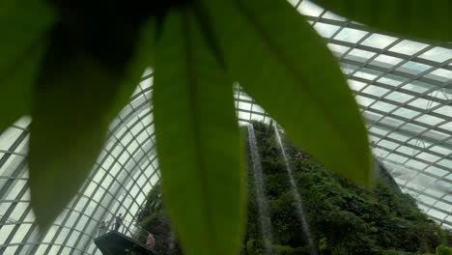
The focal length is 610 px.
the point at (171, 203) depth value (inches) = 16
the large green leaf near (75, 117) camera distance (inches) = 15
real distance the point at (47, 44) to the large green leaf near (75, 117) (inches) = 2
camera depth of the point at (47, 44) (inches) = 15
viewer distance to the point at (381, 2) (inches) = 16
depth of the point at (187, 208) (inches) = 16
